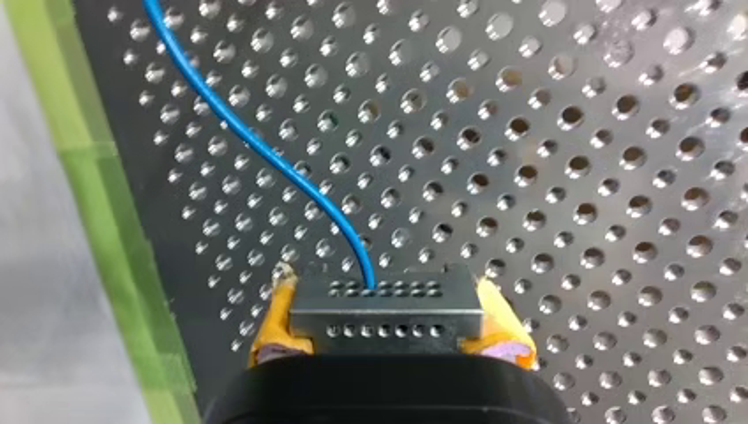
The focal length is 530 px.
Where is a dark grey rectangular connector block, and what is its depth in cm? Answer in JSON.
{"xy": [411, 317], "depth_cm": 10.8}
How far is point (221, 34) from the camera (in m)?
0.239
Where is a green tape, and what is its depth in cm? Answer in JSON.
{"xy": [43, 18], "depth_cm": 26.3}
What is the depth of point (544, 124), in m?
0.213
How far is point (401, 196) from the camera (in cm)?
24.1
